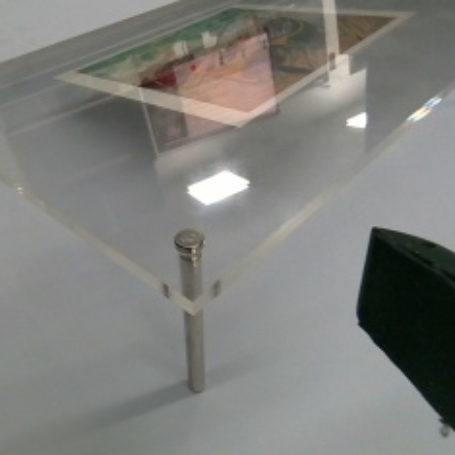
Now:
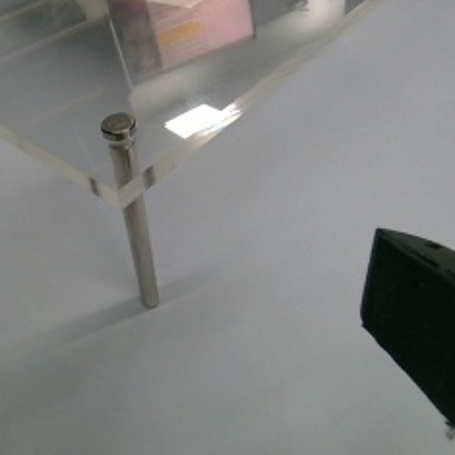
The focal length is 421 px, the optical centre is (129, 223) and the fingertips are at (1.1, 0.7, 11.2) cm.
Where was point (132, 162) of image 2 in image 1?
[199, 270]
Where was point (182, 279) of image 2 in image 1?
[228, 365]
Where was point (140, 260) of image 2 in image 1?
[192, 350]
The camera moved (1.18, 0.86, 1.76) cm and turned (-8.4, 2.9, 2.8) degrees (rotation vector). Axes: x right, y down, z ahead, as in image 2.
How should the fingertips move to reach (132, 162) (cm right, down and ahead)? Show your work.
Match in image 1: (199, 270)
Lens distortion: small
With the camera's turn undone = (199, 270) rotated by (8.4, -2.9, -2.8) degrees = (178, 205)
Shift in x = 178 - 132 = 46 px
Pixels from centre = 178 - 129 = 49 px
Depth = (focal length * move right - pixels from centre * move ahead) / shift = (421 * 1.18 - 49 * 1.76) / 46 = (496.78 - 86.24) / 46 = 410.54 / 46 = 8.9 cm
Right of the camera = (x - centre x) * depth / focal length = (132 - 129) * 8.9 / 421 = 0.1 cm
Down from the camera = (y - centre y) * depth / focal length = (162 - 223) * 8.9 / 421 = -1.3 cm
From the fingertips = (right, down, depth) - fingertips = (0.1, -1.3, 8.9) - (1.1, 0.7, 11.2) = (-1.0, -2.0, -2.3) cm
Between the fingers? no
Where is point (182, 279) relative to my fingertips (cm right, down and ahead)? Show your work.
Match in image 1: (228, 365)
Lens distortion: small
With the camera's turn undone = (228, 365) rotated by (8.4, -2.9, -2.8) degrees = (208, 294)
Shift in x = 208 - 182 = 26 px
Pixels from centre = 208 - 129 = 79 px
Depth = (focal length * move right - pixels from centre * move ahead) / shift = (421 * 1.18 - 79 * 1.76) / 26 = (496.78 - 139.04) / 26 = 357.74 / 26 = 13.8 cm
Right of the camera = (x - centre x) * depth / focal length = (182 - 129) * 13.8 / 421 = 1.7 cm
Down from the camera = (y - centre y) * depth / focal length = (279 - 223) * 13.8 / 421 = 1.8 cm
From the fingertips = (right, down, depth) - fingertips = (1.7, 1.8, 13.8) - (1.1, 0.7, 11.2) = (0.6, 1.1, 2.6) cm
Between the fingers? no
